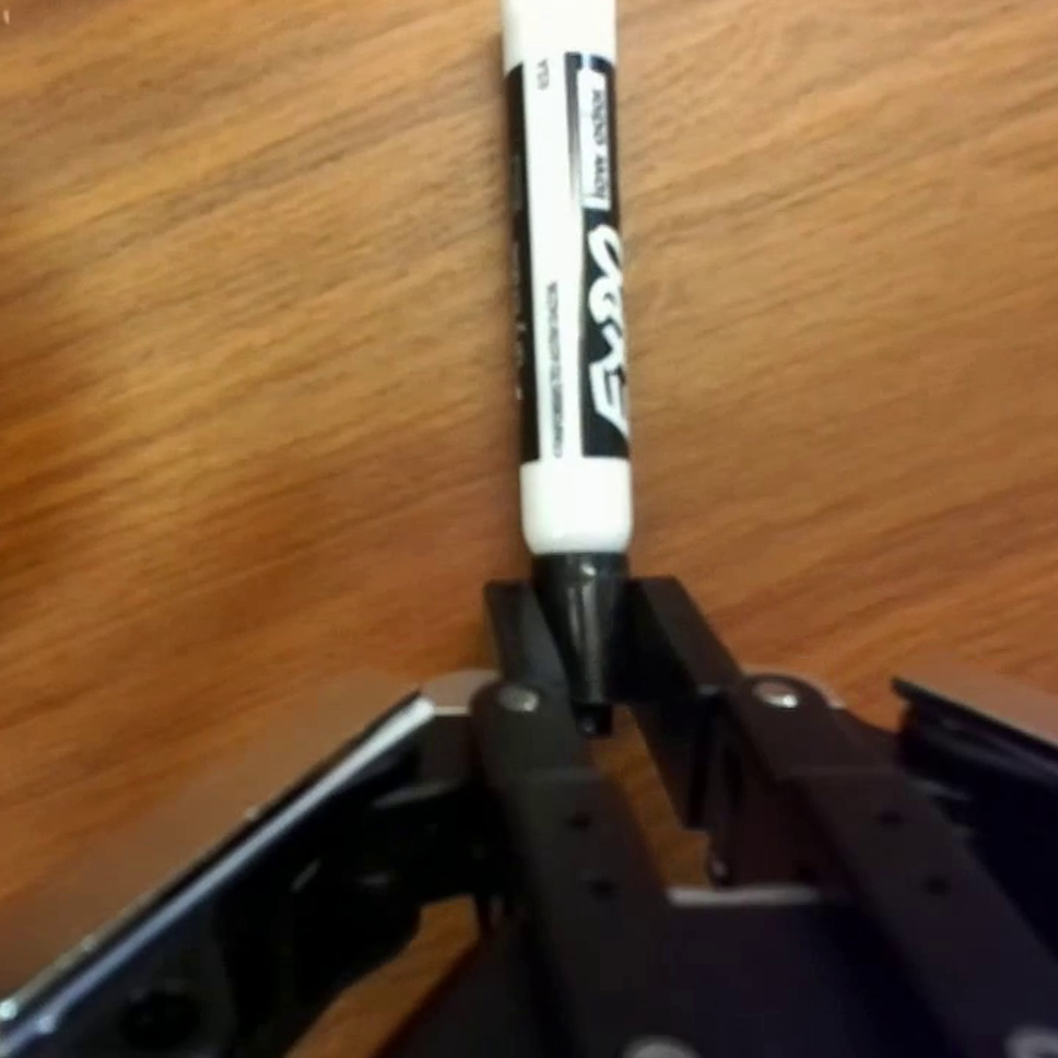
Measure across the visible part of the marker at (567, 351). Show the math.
Physical size ≈ 1.7 cm
Edge pixels: (518, 353), (625, 349)
Size in pixels = √((625 − 518)² + (353 − 349)²) = 107 px
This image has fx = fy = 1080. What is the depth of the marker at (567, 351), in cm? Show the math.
Distance from the camera = focal length × physical size / size in pixels = 1080 × 1.7 / 107 = 17.2 cm
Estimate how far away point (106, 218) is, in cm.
19.3
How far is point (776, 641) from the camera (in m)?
0.189
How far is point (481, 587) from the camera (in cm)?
19.1
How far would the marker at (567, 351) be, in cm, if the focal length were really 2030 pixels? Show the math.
Distance from the camera = focal length × physical size / size in pixels = 2030 × 1.7 / 107 = 32.3 cm
